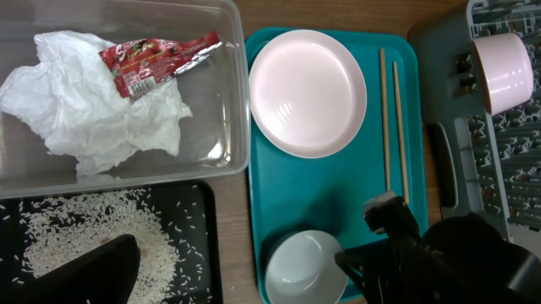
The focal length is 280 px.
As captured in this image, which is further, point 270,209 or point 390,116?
point 390,116

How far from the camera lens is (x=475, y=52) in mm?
379

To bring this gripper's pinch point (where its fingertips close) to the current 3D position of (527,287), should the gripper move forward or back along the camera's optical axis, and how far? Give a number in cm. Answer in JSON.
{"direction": "forward", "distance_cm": 8.8}

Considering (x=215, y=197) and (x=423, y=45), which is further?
(x=423, y=45)

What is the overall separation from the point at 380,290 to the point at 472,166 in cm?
28.4

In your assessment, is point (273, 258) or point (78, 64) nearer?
point (78, 64)

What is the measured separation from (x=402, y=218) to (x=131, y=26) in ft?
1.303

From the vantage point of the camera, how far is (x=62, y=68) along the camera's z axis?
0.304 metres

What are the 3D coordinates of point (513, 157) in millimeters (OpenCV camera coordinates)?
(469, 8, 526)

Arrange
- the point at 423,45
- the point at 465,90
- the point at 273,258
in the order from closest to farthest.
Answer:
1. the point at 273,258
2. the point at 465,90
3. the point at 423,45

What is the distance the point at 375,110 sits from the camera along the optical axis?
1.503ft

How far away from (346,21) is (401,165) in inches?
10.16

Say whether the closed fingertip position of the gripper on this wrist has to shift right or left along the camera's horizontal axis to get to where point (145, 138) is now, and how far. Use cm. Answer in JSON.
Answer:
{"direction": "left", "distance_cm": 15.3}

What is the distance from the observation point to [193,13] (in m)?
0.291

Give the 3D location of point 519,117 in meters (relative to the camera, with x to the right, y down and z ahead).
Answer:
(0.474, -0.068, 0.519)

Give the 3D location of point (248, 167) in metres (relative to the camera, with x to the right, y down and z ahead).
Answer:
(-0.031, 0.020, 0.382)

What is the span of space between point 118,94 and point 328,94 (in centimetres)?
29.1

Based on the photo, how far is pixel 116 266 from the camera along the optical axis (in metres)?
0.082

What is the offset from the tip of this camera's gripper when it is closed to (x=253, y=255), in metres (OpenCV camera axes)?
(-0.025, 0.113, 0.299)

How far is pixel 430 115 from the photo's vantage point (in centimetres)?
47.7

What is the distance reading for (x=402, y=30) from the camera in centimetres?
48.1

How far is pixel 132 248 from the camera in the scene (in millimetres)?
91

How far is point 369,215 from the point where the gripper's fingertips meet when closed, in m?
0.249

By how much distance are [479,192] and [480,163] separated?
0.047 metres

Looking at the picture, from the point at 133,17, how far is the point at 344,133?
1.061 feet

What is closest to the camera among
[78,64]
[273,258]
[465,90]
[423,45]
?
[78,64]

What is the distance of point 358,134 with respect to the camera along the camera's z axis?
448 mm
